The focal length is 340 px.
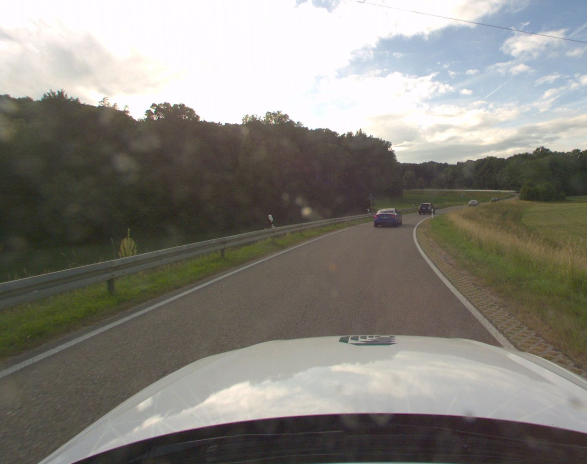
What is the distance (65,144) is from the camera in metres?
66.7

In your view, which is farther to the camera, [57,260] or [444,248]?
[57,260]

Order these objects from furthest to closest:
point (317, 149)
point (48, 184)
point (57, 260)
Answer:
point (317, 149) > point (48, 184) > point (57, 260)

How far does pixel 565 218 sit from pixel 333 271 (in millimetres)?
55559

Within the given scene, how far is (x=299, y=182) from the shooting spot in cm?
7075

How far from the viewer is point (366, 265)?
8.97 metres

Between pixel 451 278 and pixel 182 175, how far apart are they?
61272 mm

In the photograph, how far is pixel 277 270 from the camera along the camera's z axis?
29.4ft

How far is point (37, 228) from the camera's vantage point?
6258 centimetres

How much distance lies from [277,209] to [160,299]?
6687 cm

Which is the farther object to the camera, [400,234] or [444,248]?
[400,234]

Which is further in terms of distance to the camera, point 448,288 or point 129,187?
point 129,187

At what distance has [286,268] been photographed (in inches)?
365

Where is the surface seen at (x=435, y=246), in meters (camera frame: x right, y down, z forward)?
(5.78, 0.59, 13.16)

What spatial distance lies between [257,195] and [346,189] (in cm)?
2053

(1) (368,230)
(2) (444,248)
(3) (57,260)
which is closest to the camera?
(2) (444,248)

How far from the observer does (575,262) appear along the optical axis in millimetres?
6377

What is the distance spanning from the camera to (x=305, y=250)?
42.8 ft

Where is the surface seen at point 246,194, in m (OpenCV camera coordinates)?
(-8.40, -7.28, 68.90)

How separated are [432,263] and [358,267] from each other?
2.08 metres

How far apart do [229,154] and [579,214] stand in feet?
215

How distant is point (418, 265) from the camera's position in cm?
865

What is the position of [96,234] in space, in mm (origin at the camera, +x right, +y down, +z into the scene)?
(-30081, 69, 61852)
